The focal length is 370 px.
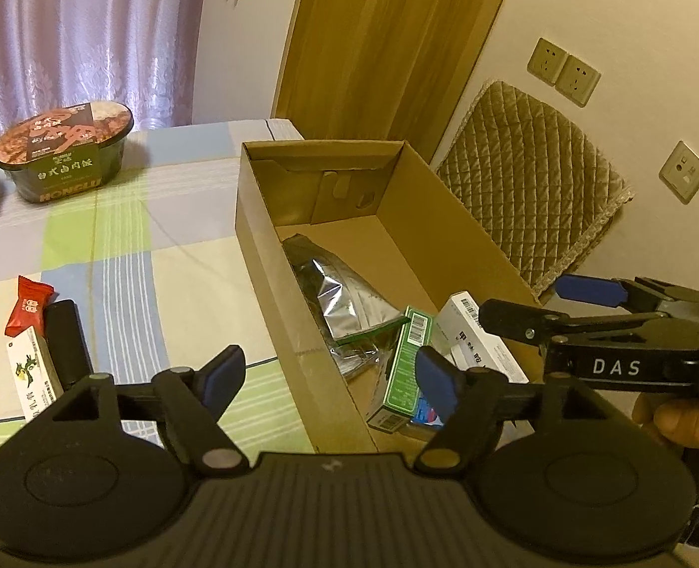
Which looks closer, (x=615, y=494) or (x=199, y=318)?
(x=615, y=494)

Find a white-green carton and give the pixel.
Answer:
(30, 378)

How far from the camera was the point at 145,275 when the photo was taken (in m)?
0.39

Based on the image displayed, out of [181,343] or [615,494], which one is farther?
[181,343]

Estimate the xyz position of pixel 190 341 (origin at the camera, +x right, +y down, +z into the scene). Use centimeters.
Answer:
(-16.5, 6.1, 36.3)

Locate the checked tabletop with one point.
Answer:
(140,253)

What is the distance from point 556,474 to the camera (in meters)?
0.05

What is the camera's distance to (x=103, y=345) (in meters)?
0.31

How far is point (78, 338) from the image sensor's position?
0.29m

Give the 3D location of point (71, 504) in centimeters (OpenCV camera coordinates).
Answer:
(-4.3, 3.6, 3.8)

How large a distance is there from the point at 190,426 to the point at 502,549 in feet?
0.21

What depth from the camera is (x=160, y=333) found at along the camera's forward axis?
13.84 inches

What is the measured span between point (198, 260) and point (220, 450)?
1.347 feet

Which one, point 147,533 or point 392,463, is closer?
point 147,533

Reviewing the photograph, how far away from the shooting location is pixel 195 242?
1.469 ft

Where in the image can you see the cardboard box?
(260, 248)

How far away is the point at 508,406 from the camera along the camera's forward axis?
9.0 centimetres

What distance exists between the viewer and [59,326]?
0.29 m
